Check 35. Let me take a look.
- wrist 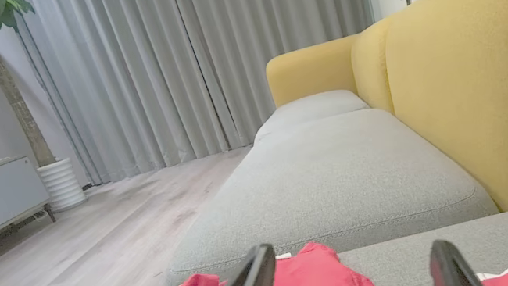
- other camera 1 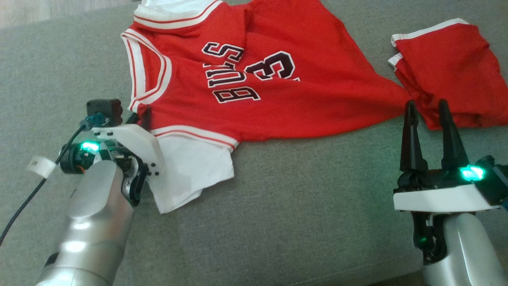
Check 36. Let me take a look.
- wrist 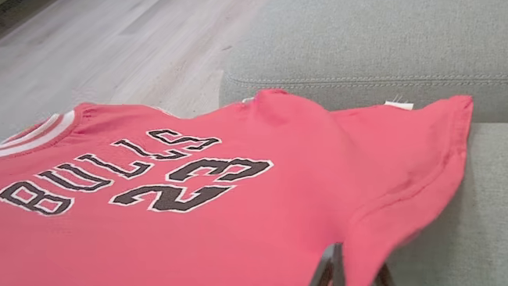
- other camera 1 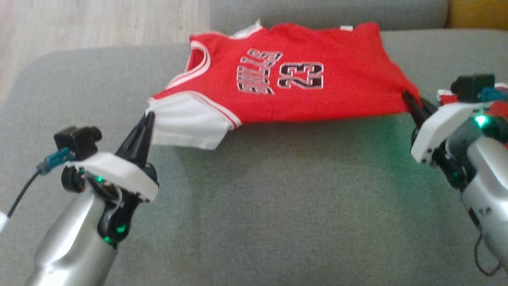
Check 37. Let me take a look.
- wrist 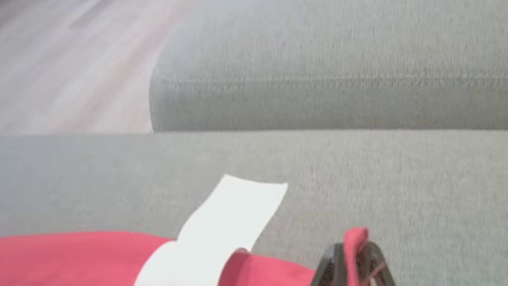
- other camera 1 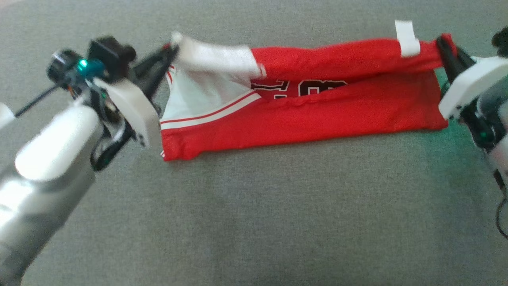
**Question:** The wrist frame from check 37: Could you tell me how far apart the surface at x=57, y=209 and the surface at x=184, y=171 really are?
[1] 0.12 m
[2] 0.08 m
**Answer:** 2

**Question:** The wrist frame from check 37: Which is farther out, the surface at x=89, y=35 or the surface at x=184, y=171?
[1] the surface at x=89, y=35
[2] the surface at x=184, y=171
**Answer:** 1

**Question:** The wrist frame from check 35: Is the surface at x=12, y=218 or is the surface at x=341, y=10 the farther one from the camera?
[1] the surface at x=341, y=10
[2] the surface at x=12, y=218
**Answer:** 1

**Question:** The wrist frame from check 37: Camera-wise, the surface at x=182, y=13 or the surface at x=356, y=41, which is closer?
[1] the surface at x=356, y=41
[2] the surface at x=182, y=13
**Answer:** 1

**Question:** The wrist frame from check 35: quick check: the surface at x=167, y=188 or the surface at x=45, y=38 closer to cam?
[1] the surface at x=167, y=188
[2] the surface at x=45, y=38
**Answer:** 1

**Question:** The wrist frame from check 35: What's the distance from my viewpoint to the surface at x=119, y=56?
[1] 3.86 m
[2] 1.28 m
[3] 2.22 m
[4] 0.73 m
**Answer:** 1

